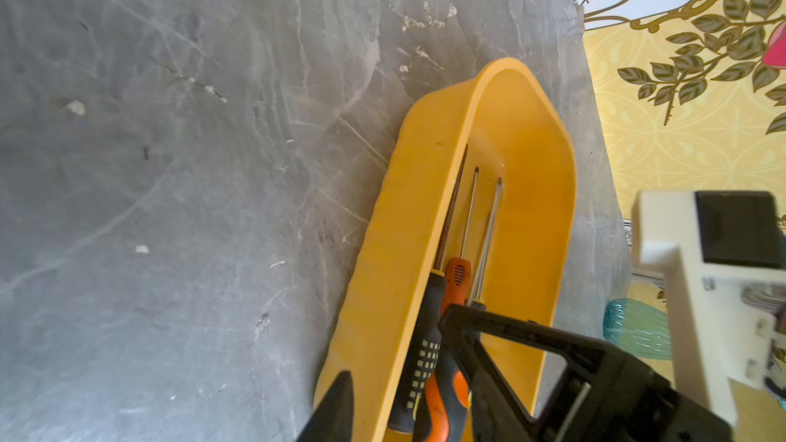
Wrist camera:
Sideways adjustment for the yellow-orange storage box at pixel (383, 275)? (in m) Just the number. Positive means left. 0.013
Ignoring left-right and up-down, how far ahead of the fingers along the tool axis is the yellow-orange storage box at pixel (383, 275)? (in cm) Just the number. 7.3
